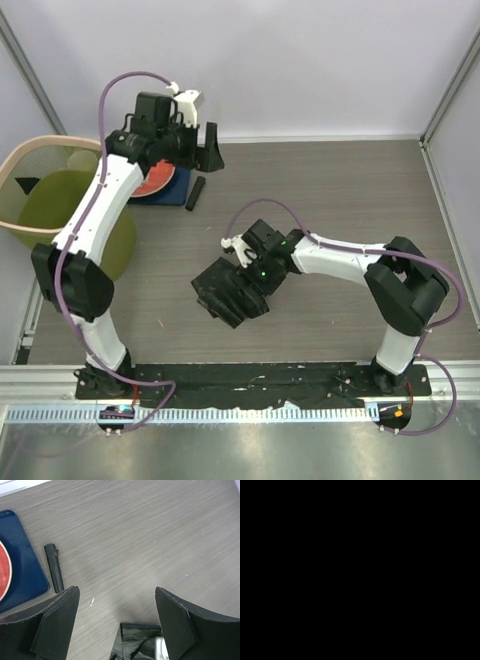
Quick check: how far is the tightly rolled black bag at (54, 568) from the dark blue mat at (18, 563)? Use inches.
=> About 3 inches apart.
Quick check: how far is point (172, 548) from the red plate at (2, 570)? Use inches.
=> About 18 inches apart.
Quick check: how far is point (151, 623) from point (153, 614)? Use inches.
=> About 1 inch apart.
Quick check: how far is point (174, 528) from point (191, 575)? Use inches.
=> About 6 inches apart.
Quick check: how far is point (166, 582) from point (58, 523)? Use inches.
=> About 14 inches apart.
